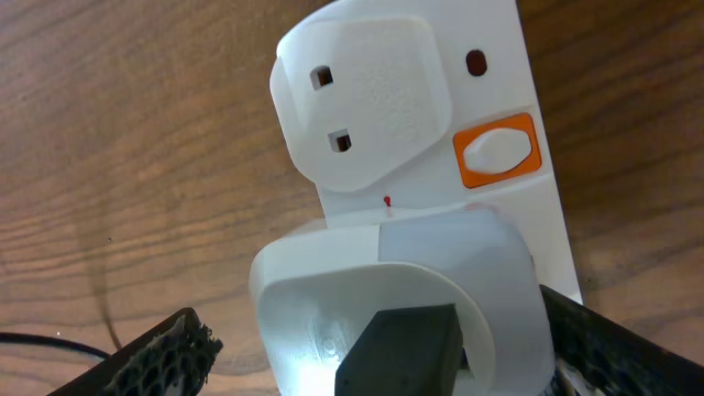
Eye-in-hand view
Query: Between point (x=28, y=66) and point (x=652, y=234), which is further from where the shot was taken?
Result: point (x=28, y=66)
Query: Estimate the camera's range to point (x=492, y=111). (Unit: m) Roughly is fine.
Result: 0.09 m
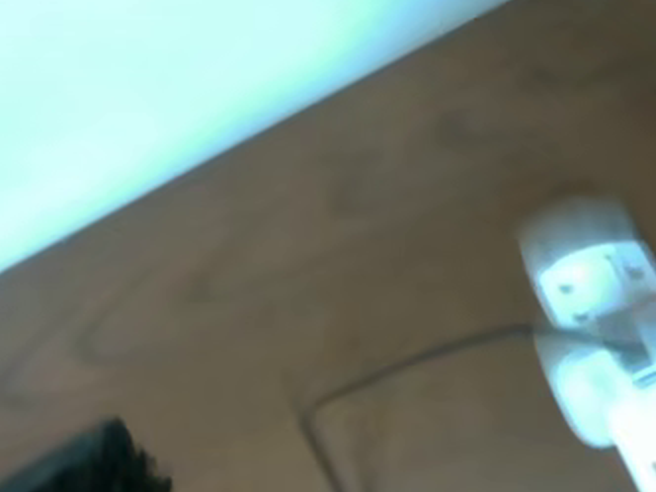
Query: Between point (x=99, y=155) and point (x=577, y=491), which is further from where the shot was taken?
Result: point (x=99, y=155)
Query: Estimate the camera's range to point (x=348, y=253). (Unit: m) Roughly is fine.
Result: 0.47 m
